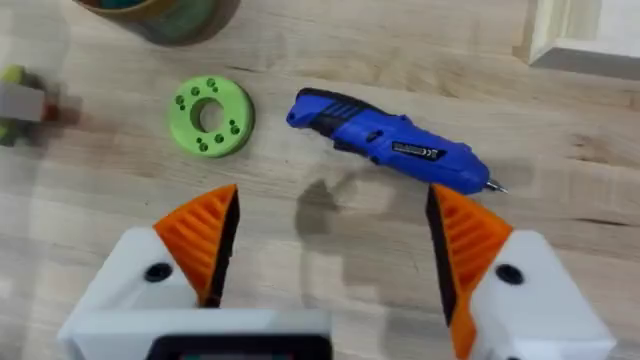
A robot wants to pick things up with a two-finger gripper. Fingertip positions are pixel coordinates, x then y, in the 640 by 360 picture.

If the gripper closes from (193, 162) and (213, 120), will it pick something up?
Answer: Yes

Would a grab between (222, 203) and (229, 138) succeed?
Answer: No

